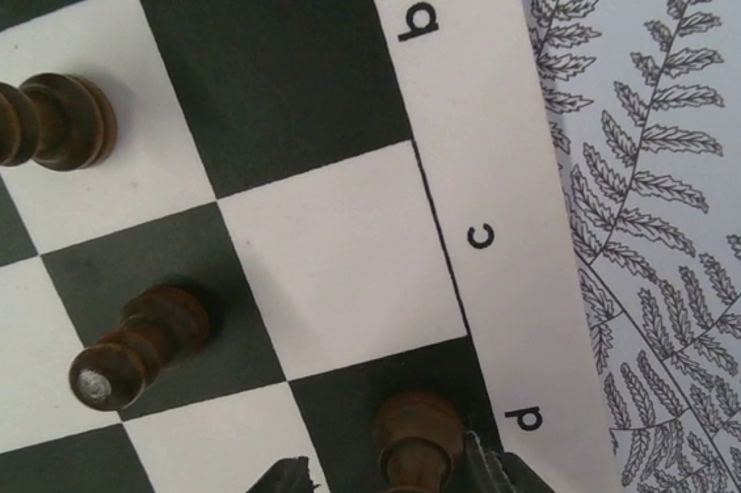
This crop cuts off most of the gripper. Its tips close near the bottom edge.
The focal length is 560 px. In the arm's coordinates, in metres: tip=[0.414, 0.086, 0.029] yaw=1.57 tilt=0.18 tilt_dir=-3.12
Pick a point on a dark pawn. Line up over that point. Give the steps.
Dark pawn: at (3, 125)
Going straight down, the gripper lands at: (400, 487)
Offset right in the image: about -0.053 m
Offset up in the image: about 0.060 m
Image right, in the arm's axes = (cos(yaw), sin(yaw)) = (cos(1.57), sin(1.57)) = (0.001, 1.000)
Image up, in the arm's axes = (-sin(yaw), cos(yaw)) = (-1.000, 0.001)
Move = offset right * image right + offset up * image up = -0.053 * (0.001, 1.000) + 0.060 * (-1.000, 0.001) = (-0.060, -0.053) m
Target = tip + move = (0.414, 0.086) + (-0.060, -0.053) = (0.354, 0.033) m
Length of the move = sqrt((-0.060)^2 + (-0.053)^2) = 0.080 m
Already lined up (within 0.02 m)? 0.080 >= 0.02, so no
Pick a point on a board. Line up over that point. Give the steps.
Board: at (327, 182)
Going straight down, the gripper lands at: (400, 487)
Offset right in the image: about -0.013 m
Offset up in the image: about 0.050 m
Image right, in the arm's axes = (cos(yaw), sin(yaw)) = (cos(1.57), sin(1.57)) = (0.001, 1.000)
Image up, in the arm's axes = (-sin(yaw), cos(yaw)) = (-1.000, 0.001)
Move = offset right * image right + offset up * image up = -0.013 * (0.001, 1.000) + 0.050 * (-1.000, 0.001) = (-0.050, -0.013) m
Target = tip + move = (0.414, 0.086) + (-0.050, -0.013) = (0.364, 0.073) m
Length of the move = sqrt((-0.050)^2 + (-0.013)^2) = 0.052 m
Already lined up (within 0.02 m)? 0.052 >= 0.02, so no
